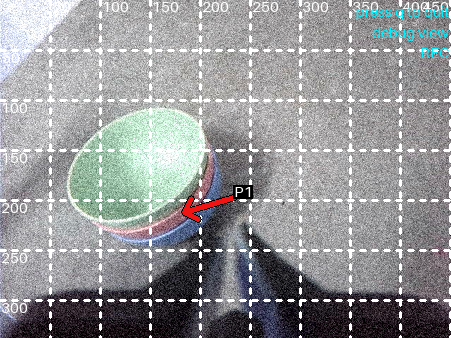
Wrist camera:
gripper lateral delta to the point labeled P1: Left 0.04 m
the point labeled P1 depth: 0.31 m
